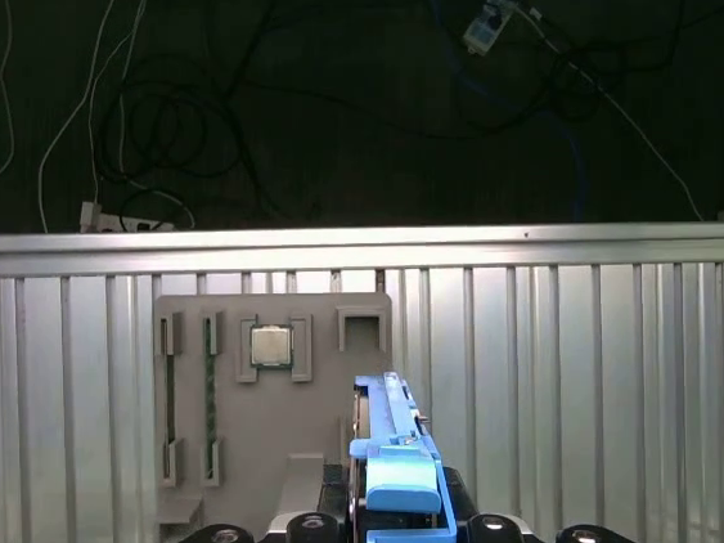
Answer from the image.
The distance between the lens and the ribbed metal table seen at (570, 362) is 46.0 centimetres.
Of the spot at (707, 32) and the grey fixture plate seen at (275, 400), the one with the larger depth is the spot at (707, 32).
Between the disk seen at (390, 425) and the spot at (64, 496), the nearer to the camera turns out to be the disk seen at (390, 425).
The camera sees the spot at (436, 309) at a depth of 45.7 centimetres.
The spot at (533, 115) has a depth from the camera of 131.3 centimetres.
